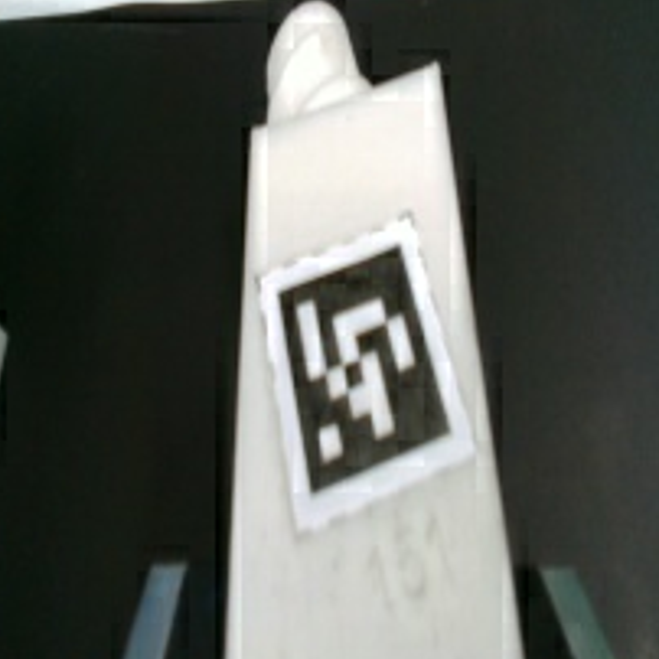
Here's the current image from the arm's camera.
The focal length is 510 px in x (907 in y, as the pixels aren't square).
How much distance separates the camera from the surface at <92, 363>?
around 11.8 cm

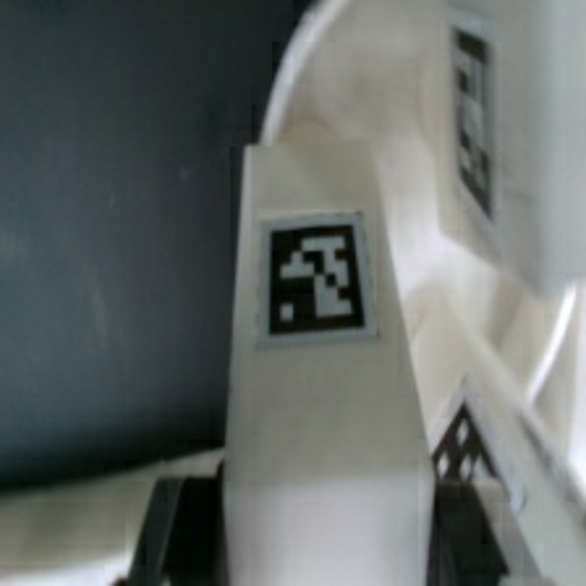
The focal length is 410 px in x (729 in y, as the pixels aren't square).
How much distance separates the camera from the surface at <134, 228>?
around 15.6 cm

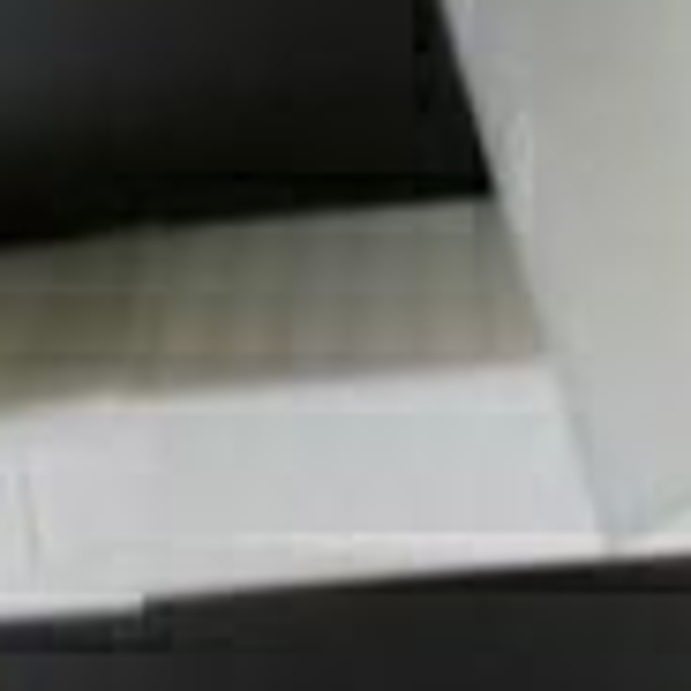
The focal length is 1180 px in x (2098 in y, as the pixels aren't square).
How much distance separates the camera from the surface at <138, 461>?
around 17.8 cm

